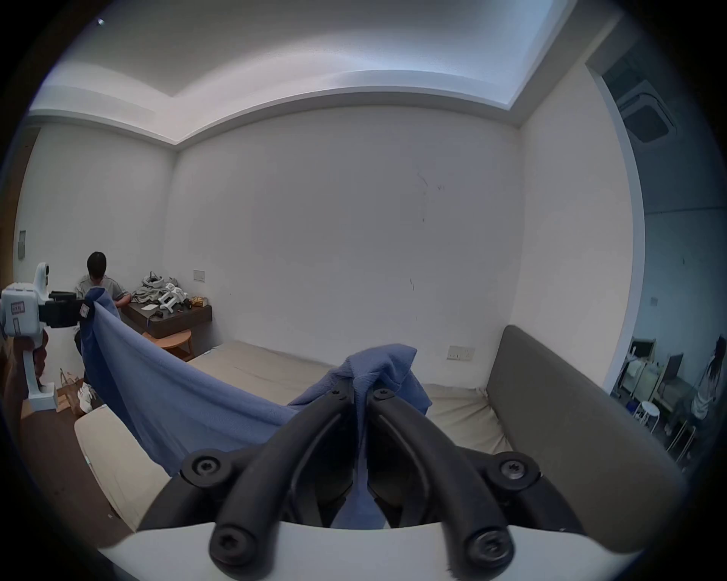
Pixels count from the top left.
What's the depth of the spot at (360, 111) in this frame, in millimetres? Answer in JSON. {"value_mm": 1143}
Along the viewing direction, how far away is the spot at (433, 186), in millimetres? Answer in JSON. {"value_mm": 1149}
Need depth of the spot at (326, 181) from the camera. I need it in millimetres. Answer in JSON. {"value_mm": 1257}
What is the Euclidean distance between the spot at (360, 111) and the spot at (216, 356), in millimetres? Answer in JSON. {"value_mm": 1991}
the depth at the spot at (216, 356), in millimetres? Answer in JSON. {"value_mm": 1256}
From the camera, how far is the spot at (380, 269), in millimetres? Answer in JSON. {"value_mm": 1278}
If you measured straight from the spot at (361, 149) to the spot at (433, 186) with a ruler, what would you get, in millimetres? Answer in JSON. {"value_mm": 521}
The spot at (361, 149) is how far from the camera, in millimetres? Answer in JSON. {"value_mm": 1188}
